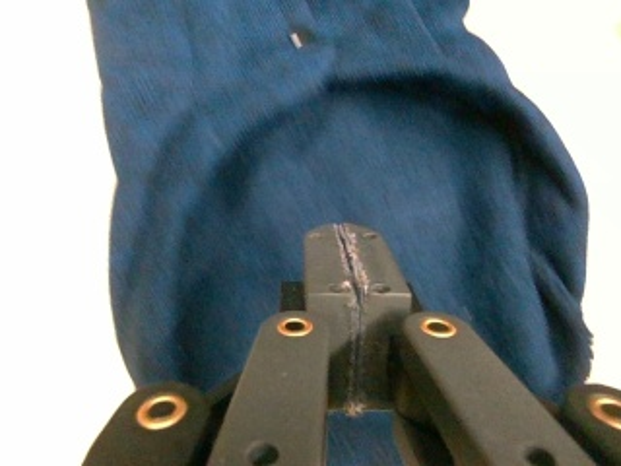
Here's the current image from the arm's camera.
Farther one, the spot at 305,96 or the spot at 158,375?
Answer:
The spot at 305,96
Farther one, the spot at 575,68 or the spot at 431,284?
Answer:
The spot at 575,68
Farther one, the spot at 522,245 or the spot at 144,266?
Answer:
The spot at 522,245
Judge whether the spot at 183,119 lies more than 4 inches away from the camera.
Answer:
Yes
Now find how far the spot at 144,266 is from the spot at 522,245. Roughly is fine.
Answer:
~6 inches
